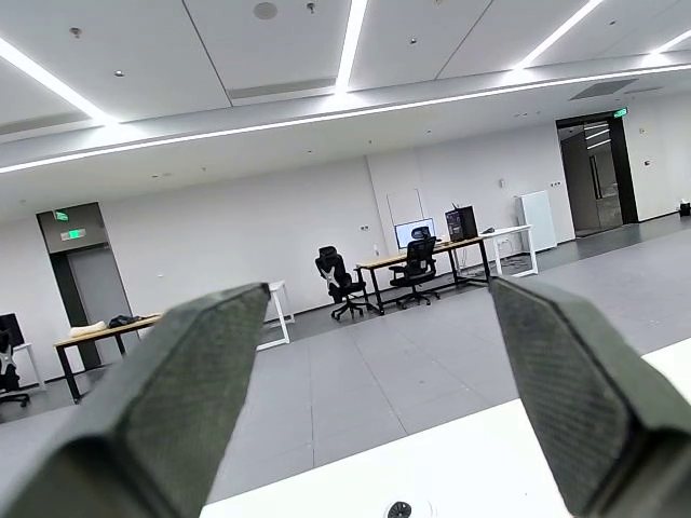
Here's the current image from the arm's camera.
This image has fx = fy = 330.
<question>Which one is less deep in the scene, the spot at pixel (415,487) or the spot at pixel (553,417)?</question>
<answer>spot at pixel (553,417)</answer>
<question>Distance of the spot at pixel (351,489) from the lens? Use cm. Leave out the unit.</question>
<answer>36.9</answer>
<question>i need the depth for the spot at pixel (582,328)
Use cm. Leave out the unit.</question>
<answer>6.1</answer>
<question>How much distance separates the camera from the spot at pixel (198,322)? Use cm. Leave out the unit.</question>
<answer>6.6</answer>
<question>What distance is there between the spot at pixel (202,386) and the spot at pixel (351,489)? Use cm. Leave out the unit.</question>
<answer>37.5</answer>
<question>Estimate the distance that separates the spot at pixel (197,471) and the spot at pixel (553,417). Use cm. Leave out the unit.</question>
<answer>7.3</answer>
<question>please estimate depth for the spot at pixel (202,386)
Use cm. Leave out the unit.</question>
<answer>6.5</answer>
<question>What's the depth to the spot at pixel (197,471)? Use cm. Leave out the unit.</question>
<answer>6.3</answer>
